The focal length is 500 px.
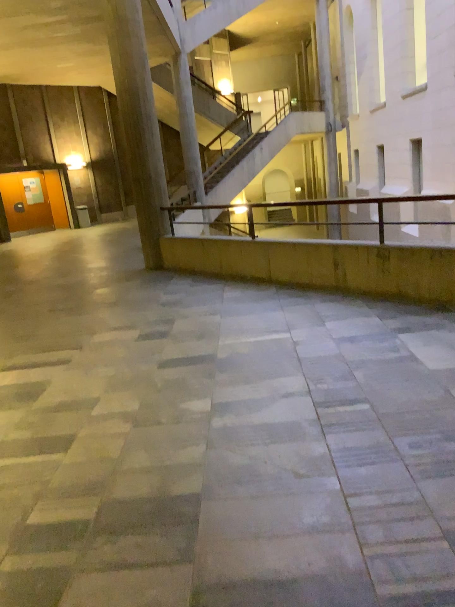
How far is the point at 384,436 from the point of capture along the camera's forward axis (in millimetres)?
2475

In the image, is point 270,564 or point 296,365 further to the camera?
point 296,365

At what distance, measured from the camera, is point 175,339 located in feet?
14.2

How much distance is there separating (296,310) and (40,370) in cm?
227

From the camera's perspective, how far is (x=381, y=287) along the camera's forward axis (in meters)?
4.84

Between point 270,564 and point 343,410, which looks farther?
point 343,410

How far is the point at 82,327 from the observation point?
197 inches

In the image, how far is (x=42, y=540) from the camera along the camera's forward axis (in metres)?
2.02

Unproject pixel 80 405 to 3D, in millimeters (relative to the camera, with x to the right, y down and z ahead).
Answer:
(-942, 701, 3244)

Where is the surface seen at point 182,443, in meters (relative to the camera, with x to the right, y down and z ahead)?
(-0.23, 0.77, 2.63)

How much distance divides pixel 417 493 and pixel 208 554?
0.87m

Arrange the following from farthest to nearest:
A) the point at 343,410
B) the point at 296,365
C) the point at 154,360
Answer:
1. the point at 154,360
2. the point at 296,365
3. the point at 343,410

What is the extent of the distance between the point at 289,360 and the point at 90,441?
147 cm

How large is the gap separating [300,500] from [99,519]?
85cm

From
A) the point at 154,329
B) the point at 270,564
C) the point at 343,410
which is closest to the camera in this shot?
the point at 270,564

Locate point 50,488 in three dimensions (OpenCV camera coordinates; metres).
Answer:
(-0.84, 0.91, 2.38)

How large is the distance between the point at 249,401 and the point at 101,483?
1.01 m

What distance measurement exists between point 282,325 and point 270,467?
2077 millimetres

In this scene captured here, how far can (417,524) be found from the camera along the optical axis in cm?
187

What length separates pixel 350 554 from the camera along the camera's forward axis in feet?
5.79

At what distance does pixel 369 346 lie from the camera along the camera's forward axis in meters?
3.62

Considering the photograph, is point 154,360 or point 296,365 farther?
point 154,360

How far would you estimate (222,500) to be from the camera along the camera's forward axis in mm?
2135
